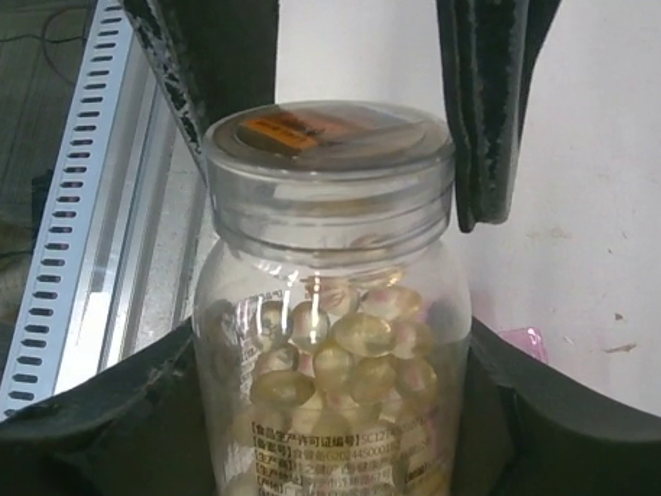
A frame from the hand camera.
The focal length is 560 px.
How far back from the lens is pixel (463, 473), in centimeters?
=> 11.0
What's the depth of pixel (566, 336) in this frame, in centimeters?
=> 29.1
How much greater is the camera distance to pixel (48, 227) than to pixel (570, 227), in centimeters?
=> 7.3
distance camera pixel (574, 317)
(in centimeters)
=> 29.3
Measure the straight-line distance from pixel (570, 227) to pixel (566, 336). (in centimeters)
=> 6.0
